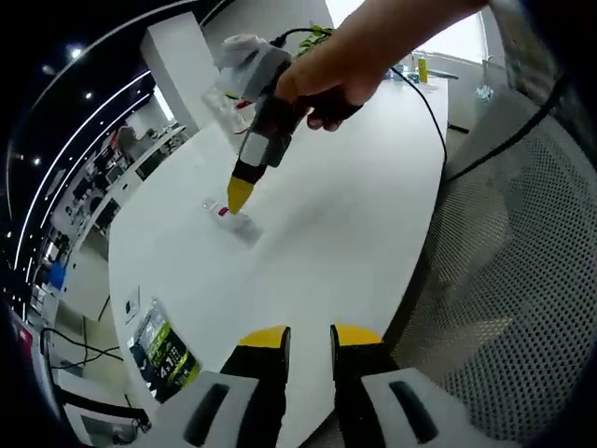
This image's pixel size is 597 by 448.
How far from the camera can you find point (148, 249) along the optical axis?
0.328 meters

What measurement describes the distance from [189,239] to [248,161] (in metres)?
0.201

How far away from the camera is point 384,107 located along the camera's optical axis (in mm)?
419

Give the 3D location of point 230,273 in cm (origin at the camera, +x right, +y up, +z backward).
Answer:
(-9.5, -4.7, -22.8)

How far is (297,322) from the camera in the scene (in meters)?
0.173

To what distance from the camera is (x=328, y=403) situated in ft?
0.391

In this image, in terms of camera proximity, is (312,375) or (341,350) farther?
(312,375)

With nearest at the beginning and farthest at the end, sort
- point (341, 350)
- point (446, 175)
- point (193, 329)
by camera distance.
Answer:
point (341, 350)
point (193, 329)
point (446, 175)

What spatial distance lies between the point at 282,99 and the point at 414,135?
291mm

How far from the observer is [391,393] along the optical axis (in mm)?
47

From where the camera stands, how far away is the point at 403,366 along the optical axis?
122mm

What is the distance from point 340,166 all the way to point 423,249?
0.180 m

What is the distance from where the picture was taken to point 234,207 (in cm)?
21.3

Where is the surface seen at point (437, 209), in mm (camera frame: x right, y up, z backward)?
(163, 33, -208)

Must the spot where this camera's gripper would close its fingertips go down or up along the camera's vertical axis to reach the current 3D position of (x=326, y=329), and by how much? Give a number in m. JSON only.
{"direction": "down", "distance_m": 0.034}

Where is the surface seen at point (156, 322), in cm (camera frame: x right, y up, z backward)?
(-22.6, -13.0, -20.8)

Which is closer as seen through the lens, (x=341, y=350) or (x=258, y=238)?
(x=341, y=350)

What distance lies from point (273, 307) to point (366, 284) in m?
0.094

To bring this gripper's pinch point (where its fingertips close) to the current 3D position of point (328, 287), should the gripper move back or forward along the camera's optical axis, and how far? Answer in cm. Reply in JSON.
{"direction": "forward", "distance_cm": 6.2}

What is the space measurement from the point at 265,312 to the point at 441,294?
0.172 meters

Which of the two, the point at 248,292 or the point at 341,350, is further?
the point at 248,292

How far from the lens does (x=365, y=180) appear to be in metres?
0.261

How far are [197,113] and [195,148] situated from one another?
6.742 feet

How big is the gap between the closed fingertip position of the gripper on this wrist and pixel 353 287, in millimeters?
71

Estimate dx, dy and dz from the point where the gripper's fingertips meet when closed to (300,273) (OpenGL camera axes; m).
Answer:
(-0.004, 0.011, -0.078)

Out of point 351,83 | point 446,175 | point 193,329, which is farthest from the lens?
point 446,175

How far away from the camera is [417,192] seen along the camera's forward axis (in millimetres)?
223
